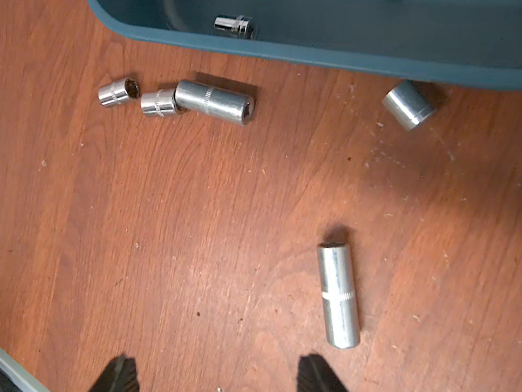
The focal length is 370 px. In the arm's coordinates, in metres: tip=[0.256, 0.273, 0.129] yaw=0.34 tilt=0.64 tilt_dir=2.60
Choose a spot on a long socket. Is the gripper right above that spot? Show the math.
Long socket: at (339, 296)
Going straight down, the gripper lands at: (318, 273)
Gap right in the image ≈ 0.013 m
Gap up in the image ≈ -0.007 m
Image right, in the arm's axes = (cos(yaw), sin(yaw)) = (cos(0.34), sin(0.34)) = (0.943, 0.333)
Image up, in the arm's axes = (-sin(yaw), cos(yaw)) = (-0.333, 0.943)
Move = gap right × image right + gap up × image up = 0.013 × (0.943, 0.333) + (-0.007) × (-0.333, 0.943) = (0.015, -0.002) m
New position = tip + move = (0.256, 0.273) + (0.015, -0.002) = (0.271, 0.271) m
Length of the move = √(0.015² + (-0.002)²) = 0.015 m
Lined up (within 0.02 m)? 0.015 < 0.02, so yes
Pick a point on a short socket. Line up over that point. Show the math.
Short socket: at (408, 103)
Going straight down, the gripper lands at: (318, 273)
Gap right in the image ≈ 0.045 m
Gap up in the image ≈ 0.082 m
Image right, in the arm's axes = (cos(yaw), sin(yaw)) = (cos(0.34), sin(0.34)) = (0.943, 0.333)
Image up, in the arm's axes = (-sin(yaw), cos(yaw)) = (-0.333, 0.943)
Move = gap right × image right + gap up × image up = 0.045 × (0.943, 0.333) + 0.082 × (-0.333, 0.943) = (0.015, 0.092) m
New position = tip + move = (0.256, 0.273) + (0.015, 0.092) = (0.271, 0.365) m
Length of the move = √(0.015² + 0.092²) = 0.093 m
Lined up already (within 0.02 m)? 0.093 ≥ 0.02, so no
